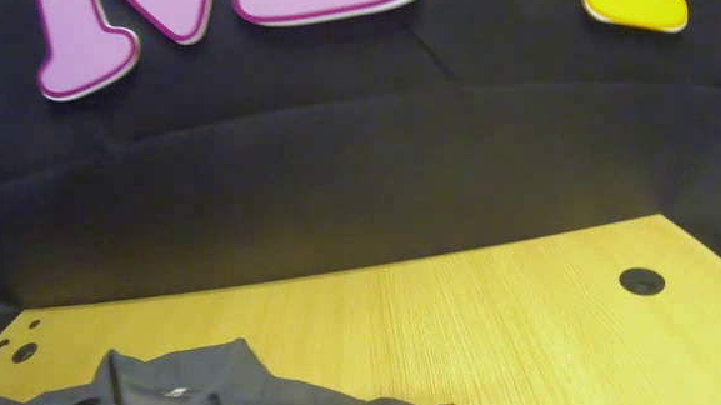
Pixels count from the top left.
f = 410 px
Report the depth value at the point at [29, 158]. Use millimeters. 335 millimeters
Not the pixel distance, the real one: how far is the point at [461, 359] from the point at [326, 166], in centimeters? 25 centimeters
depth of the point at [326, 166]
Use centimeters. 40 centimeters
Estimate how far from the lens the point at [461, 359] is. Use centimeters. 33 centimeters
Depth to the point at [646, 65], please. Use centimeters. 34 centimeters
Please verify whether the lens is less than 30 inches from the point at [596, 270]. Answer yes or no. Yes
